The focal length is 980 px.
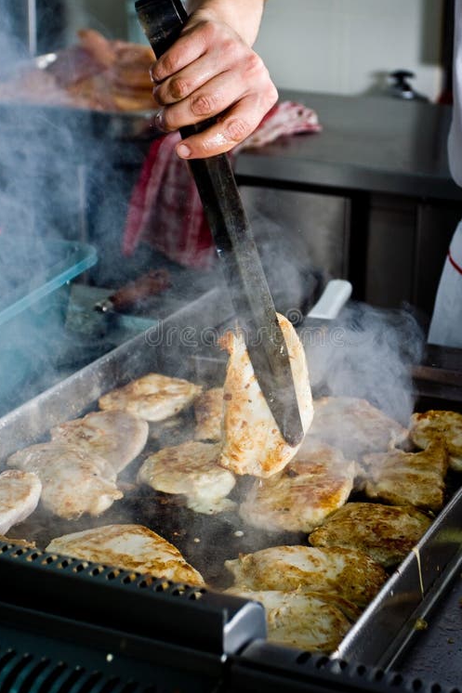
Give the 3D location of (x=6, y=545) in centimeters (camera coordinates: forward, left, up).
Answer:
(138, 31, -28)

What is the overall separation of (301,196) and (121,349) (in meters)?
2.22

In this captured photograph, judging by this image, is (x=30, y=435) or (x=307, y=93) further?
(x=307, y=93)

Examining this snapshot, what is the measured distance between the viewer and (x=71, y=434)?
2.23 metres

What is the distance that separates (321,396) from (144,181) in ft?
6.90

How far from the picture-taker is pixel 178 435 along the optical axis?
7.83 feet

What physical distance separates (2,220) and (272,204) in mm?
1553

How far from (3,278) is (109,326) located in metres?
0.33

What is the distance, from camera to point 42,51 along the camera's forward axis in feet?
19.3

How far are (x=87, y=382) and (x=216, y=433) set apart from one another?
0.34 meters

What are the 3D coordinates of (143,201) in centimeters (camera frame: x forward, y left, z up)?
(432, 39, 64)

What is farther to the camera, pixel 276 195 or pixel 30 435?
pixel 276 195

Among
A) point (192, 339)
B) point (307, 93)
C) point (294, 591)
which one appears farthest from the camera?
point (307, 93)

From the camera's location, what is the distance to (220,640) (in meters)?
1.18

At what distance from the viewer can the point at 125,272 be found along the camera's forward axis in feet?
13.0

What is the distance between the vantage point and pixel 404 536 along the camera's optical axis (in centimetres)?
190

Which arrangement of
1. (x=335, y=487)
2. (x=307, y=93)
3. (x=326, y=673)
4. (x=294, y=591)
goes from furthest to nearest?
(x=307, y=93)
(x=335, y=487)
(x=294, y=591)
(x=326, y=673)

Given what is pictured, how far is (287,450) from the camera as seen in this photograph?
2.03 m

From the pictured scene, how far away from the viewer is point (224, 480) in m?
2.12

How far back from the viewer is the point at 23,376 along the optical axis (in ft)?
7.92

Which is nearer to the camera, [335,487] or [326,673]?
[326,673]

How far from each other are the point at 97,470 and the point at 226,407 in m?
0.32

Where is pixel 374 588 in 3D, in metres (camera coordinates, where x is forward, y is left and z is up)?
(1.73, -0.25, -0.43)
